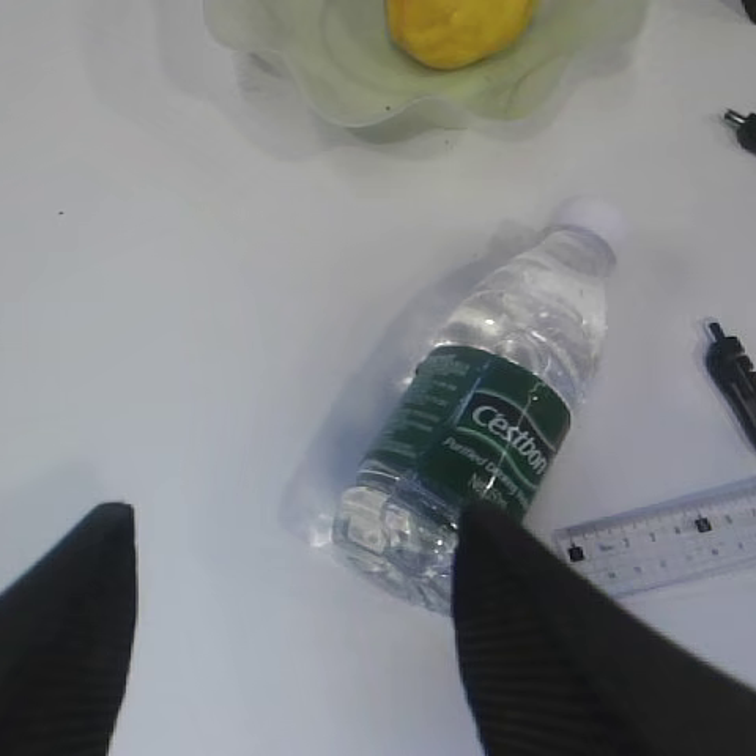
[request] What's the depth to the bottle? Reply in plain English.
[reply] 270 millimeters from the camera.
[request] Give me the fingertip distance to the ruler. Reply in plain English.
[reply] 259 millimeters away.
[request] Compute the lateral displacement of the bottle from the center of the fingertips. Reply in plain English.
[reply] 65 millimeters to the right, approximately.
